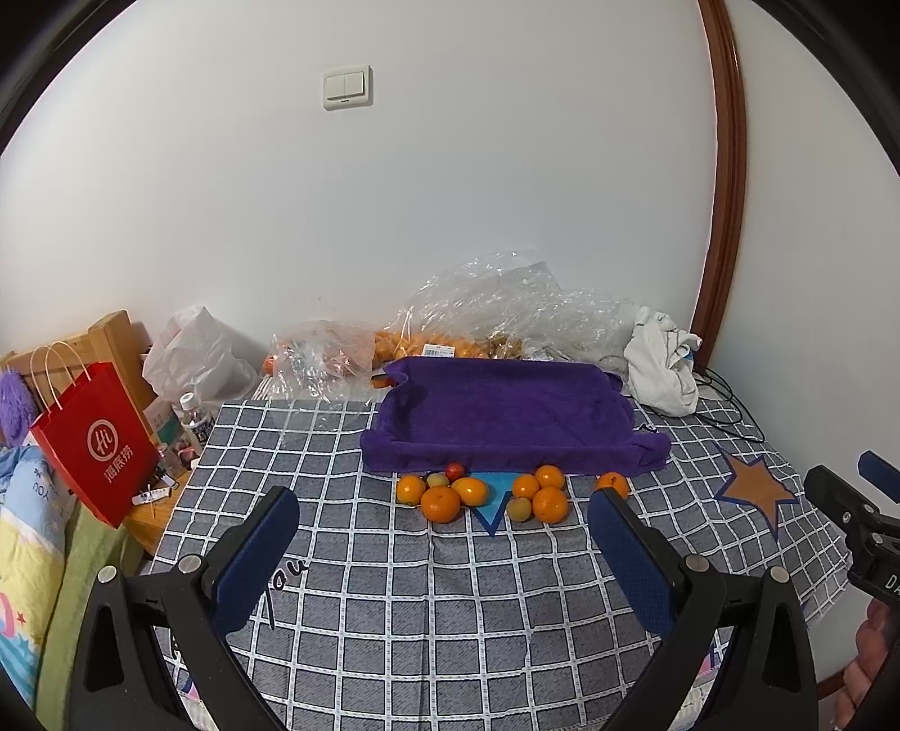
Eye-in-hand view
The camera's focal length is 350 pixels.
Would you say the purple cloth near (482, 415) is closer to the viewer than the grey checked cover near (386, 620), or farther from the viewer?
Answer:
Farther
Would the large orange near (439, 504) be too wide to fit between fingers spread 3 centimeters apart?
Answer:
Yep
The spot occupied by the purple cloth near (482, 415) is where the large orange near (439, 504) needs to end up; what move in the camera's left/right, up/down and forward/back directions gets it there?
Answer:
6.1 centimeters to the right / 8.2 centimeters up / 15.2 centimeters forward
